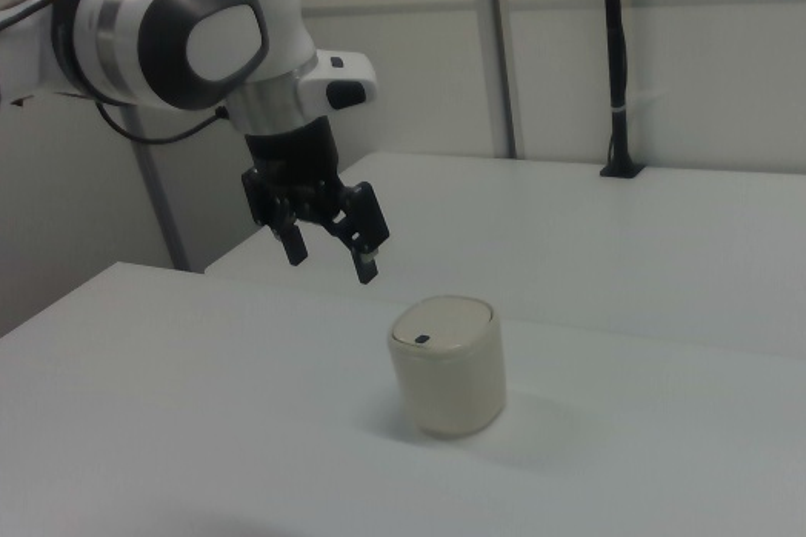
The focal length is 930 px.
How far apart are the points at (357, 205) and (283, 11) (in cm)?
17.2
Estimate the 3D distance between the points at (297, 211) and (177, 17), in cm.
25.0
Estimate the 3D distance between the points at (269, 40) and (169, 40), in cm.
10.3
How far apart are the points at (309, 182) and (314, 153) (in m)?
0.027
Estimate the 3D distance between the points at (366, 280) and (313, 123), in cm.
15.8
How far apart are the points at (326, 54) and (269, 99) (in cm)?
8.0
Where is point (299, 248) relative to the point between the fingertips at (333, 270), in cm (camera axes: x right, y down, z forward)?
-3.7, -2.3, 1.4
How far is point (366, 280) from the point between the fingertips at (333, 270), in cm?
5.0
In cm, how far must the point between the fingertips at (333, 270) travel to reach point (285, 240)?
5.5
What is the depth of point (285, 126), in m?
0.787
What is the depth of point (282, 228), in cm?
91.3
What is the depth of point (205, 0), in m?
0.670
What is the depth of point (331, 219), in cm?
86.2
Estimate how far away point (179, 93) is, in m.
0.680
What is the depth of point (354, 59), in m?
0.815
